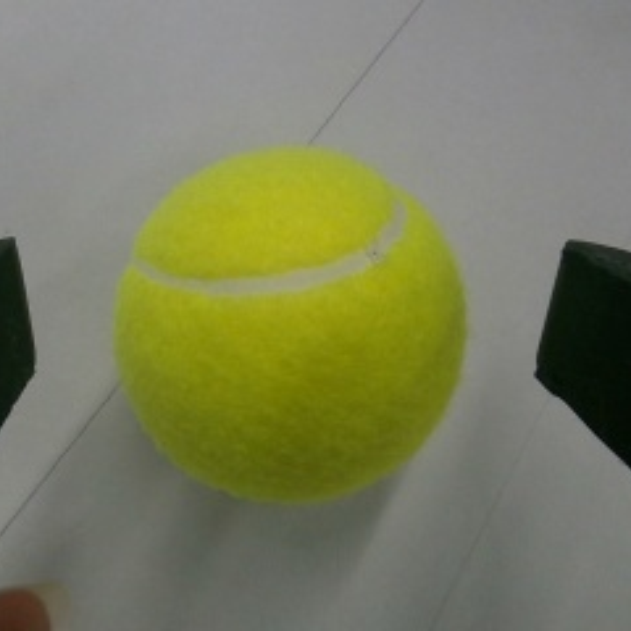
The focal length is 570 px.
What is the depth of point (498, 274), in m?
0.159
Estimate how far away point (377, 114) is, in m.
0.170
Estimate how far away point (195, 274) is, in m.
0.086
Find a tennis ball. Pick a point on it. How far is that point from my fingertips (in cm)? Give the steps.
Where the fingertips would meet: at (274, 291), depth ≈ 10.8 cm
Tennis ball: at (290, 324), depth ≈ 8.1 cm
Forward = object depth - fingertip depth = 8.1 - 10.8 = -2.7 cm
Right of the fingertips ≈ 0.1 cm
Down from the fingertips ≈ 0.6 cm
Distance = sqrt(forward^2 + right^2 + down^2) = sqrt((-2.7)^2 + 0.1^2 + 0.6^2) = 2.8 cm
